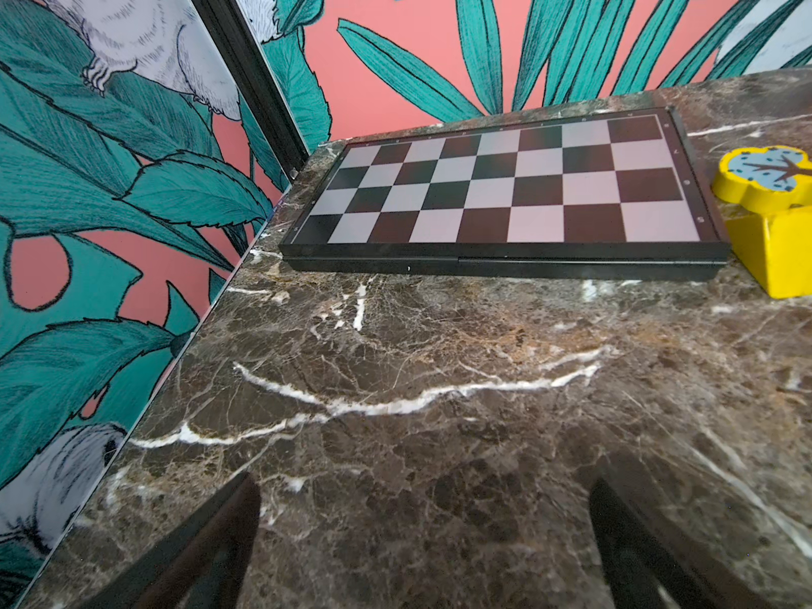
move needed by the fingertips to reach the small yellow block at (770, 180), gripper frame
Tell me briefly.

You'd move 211 millimeters right, 53 millimeters up and 151 millimeters forward.

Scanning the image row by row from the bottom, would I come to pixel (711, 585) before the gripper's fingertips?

Yes.

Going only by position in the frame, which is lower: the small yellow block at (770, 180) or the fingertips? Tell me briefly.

The fingertips are lower in the frame.

